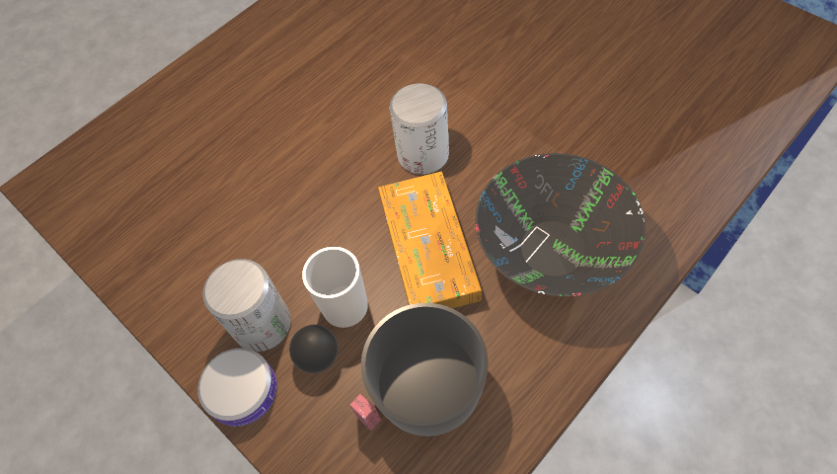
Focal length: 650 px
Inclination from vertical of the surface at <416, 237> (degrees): 90
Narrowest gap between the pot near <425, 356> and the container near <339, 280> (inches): 2
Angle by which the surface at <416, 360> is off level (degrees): 0
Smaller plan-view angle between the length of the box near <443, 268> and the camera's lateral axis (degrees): 76
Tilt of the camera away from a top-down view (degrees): 30
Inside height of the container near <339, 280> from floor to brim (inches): 4
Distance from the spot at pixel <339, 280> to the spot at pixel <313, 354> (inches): 4
